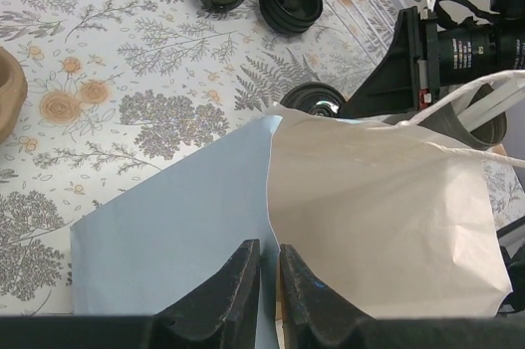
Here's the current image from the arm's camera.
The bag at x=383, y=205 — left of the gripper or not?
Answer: No.
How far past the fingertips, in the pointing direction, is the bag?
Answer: 7.6 cm.
